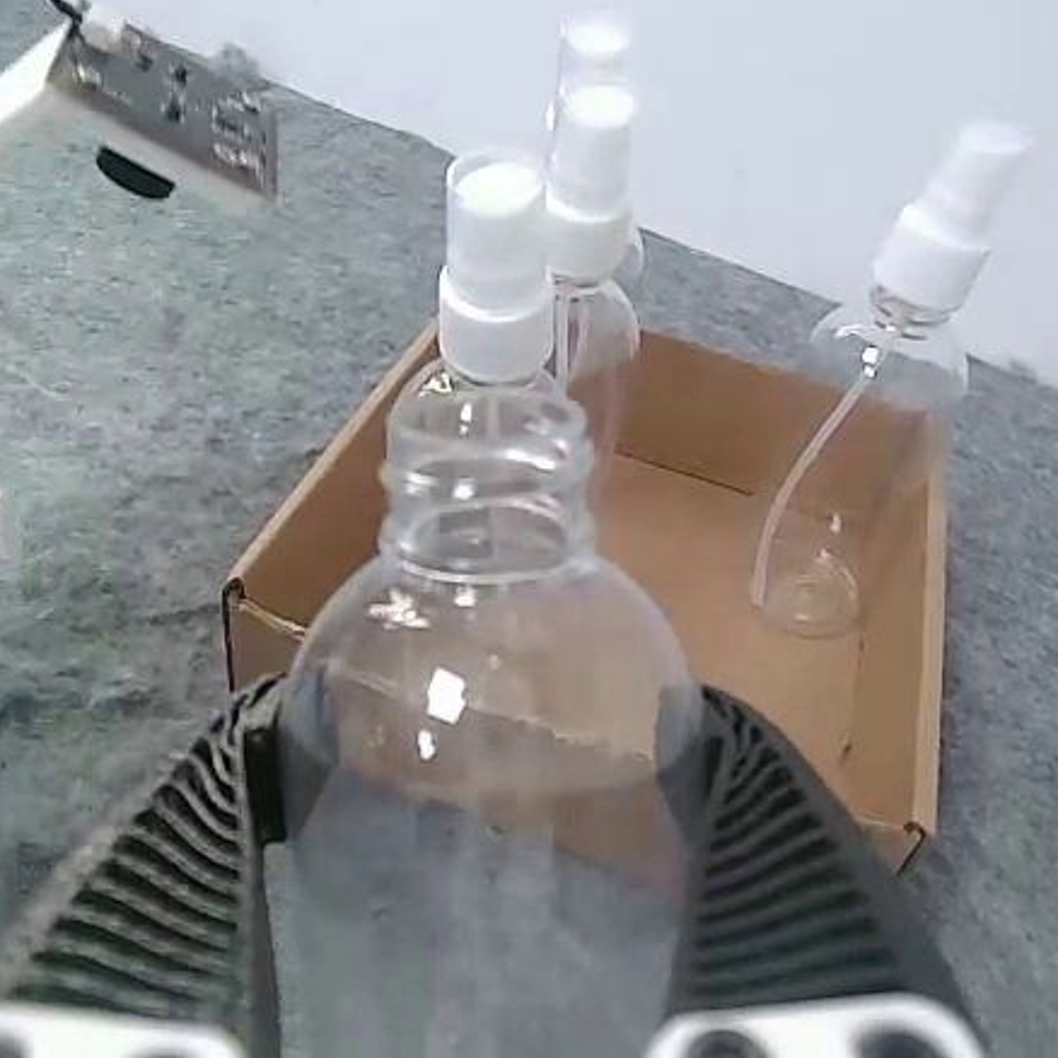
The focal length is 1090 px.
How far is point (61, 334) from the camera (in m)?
0.38
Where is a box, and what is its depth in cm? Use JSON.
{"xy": [858, 696], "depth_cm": 30.3}
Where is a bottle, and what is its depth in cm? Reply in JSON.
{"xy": [885, 358], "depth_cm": 27.7}
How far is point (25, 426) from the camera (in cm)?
34.3
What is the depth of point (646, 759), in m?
0.11
